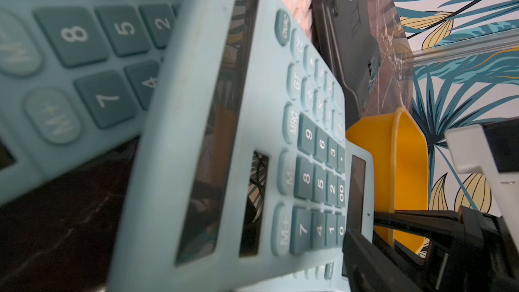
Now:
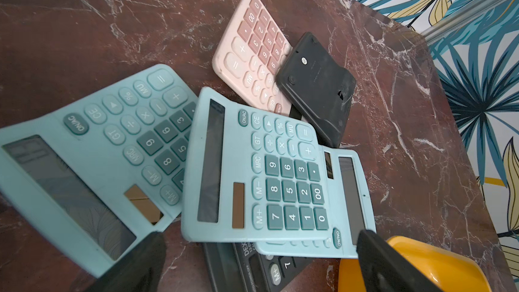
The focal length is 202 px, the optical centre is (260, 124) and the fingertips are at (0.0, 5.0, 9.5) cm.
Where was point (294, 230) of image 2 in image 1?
[317, 249]
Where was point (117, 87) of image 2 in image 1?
out of view
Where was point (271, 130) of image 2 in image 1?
[311, 74]
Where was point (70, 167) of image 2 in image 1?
out of view
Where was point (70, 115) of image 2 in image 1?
out of view
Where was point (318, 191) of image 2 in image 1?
[342, 189]
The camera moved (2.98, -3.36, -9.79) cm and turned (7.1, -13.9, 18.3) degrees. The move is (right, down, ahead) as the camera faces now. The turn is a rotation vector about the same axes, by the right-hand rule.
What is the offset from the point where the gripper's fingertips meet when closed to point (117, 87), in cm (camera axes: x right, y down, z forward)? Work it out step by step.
Match in image 1: out of view, so can't triangulate
Estimated depth: about 18.2 cm
Right of the camera: about -13.0 cm
Down from the camera: about -3.2 cm
Offset = (right, down, depth) - fingertips = (-13.0, -3.2, 18.2) - (0.0, 5.0, 9.5) = (-13.0, -8.2, 8.7) cm
Between the fingers? no
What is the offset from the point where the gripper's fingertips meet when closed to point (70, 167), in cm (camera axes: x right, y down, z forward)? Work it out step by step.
Match in image 1: out of view, so can't triangulate
Estimated depth: about 14.3 cm
Right of the camera: about -13.6 cm
Down from the camera: about 2.8 cm
Offset = (right, down, depth) - fingertips = (-13.6, 2.8, 14.3) - (0.0, 5.0, 9.5) = (-13.6, -2.2, 4.8) cm
Between the fingers? no
